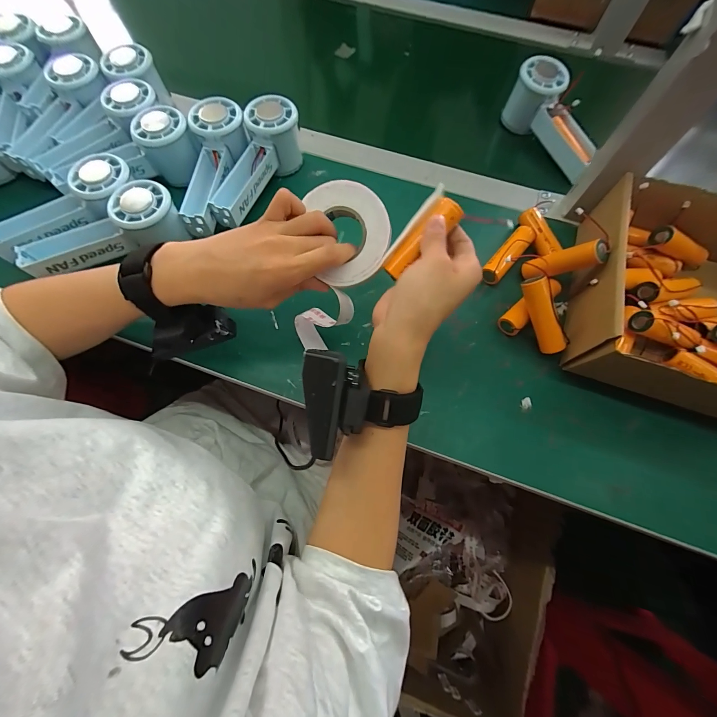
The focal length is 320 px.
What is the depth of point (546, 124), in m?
0.381
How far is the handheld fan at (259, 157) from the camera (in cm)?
35.2
